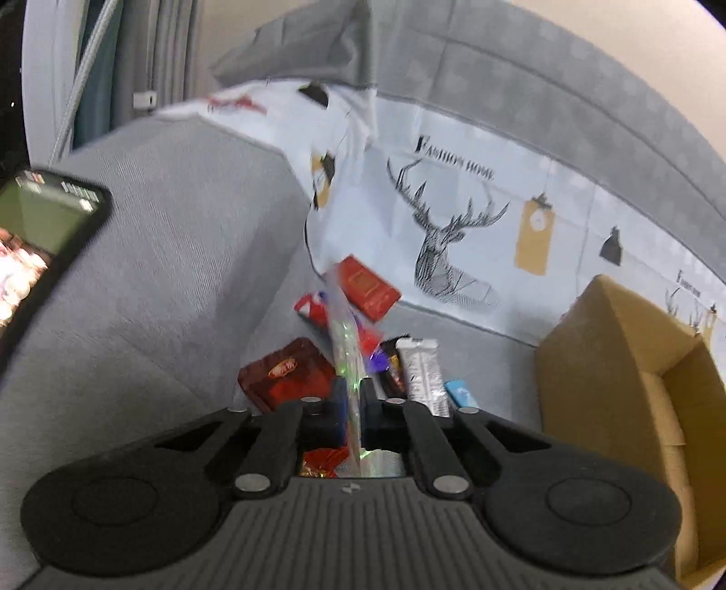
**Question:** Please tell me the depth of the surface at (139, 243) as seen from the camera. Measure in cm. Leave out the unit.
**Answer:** 14.6

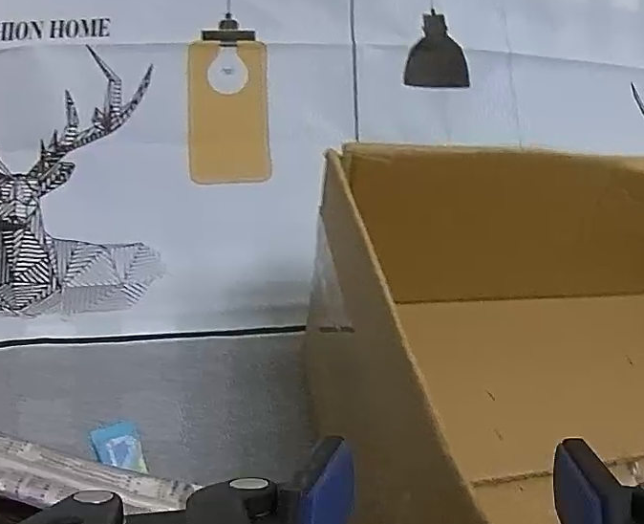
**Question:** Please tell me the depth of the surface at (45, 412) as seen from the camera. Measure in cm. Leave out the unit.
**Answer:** 37.0

